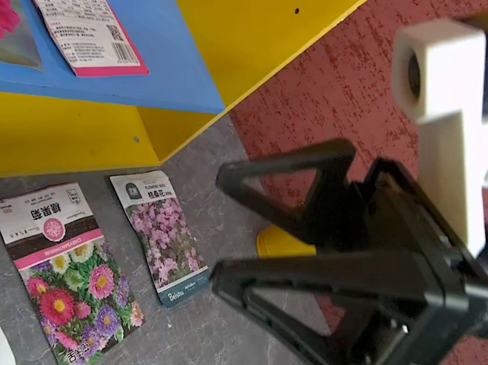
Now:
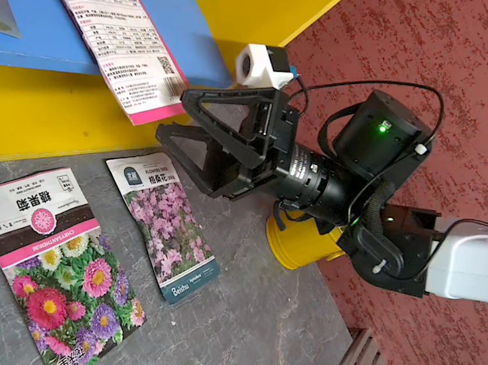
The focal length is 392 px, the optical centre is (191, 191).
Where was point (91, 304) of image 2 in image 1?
[95, 305]
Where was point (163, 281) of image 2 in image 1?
[160, 287]
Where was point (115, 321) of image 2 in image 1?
[117, 321]
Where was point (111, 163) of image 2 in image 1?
[114, 179]
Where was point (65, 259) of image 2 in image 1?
[73, 264]
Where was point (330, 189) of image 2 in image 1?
hidden
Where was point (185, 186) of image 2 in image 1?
[181, 202]
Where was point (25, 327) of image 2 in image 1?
[37, 322]
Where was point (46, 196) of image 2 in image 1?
[57, 207]
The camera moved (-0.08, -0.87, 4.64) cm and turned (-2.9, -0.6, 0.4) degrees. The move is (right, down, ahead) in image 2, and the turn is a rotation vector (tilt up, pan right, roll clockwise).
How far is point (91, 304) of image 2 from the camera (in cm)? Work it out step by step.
Same point in image 1: (95, 305)
Lens distortion: small, but non-square pixels can throw off triangulation
Estimated depth ≈ 36.9 cm
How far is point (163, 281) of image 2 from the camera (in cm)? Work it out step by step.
Same point in image 1: (160, 287)
Lens distortion: small, but non-square pixels can throw off triangulation
Estimated depth ≈ 43.3 cm
